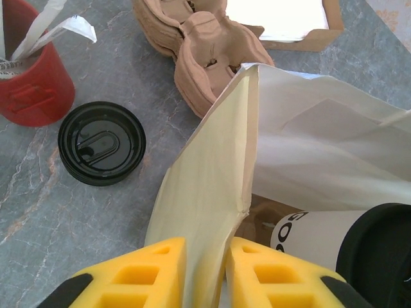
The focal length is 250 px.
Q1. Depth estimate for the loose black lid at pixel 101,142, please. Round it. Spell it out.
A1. twenty-nine centimetres

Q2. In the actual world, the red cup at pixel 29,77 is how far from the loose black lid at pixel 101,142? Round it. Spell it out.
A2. nine centimetres

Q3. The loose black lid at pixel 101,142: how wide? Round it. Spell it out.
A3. nine centimetres

